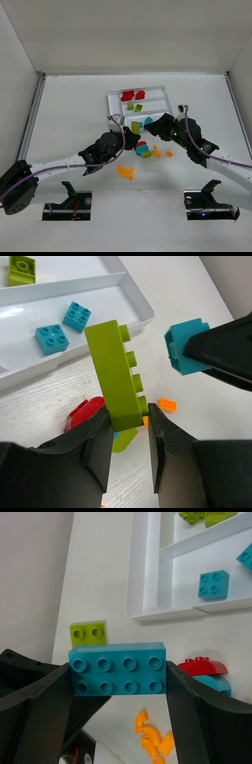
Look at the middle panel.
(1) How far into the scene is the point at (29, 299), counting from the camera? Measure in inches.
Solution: Approximately 11.8in
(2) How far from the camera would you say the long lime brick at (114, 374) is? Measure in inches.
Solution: Approximately 4.8in
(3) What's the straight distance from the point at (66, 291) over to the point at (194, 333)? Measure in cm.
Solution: Approximately 27.0cm
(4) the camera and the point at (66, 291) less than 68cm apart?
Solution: Yes
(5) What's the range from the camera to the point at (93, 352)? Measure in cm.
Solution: Approximately 11.8cm
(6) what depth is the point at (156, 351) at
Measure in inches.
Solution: Approximately 15.4in
